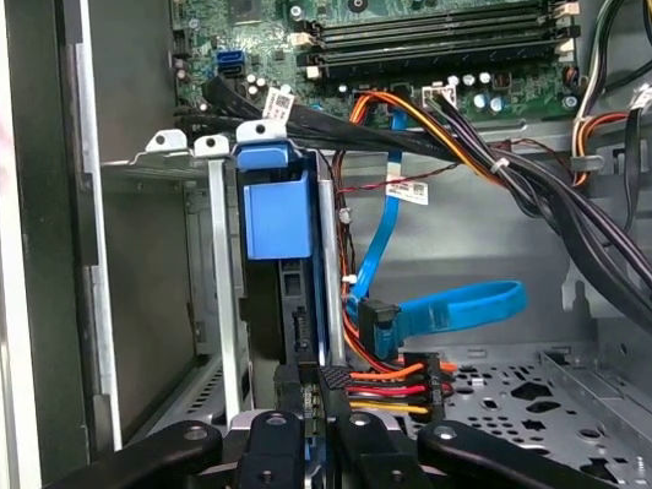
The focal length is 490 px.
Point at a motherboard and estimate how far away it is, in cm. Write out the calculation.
Pixel: (325, 1)
Edge pixels: (173, 11), (577, 11)
Size in pixels = 577 - 173 = 404 px
True size: about 24.1 cm
Depth = focal length * true size / size in pixels = 490 * 24.1 / 404 = 29.2 cm
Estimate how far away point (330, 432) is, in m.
0.117
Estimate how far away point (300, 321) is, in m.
0.173
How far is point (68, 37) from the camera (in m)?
0.166
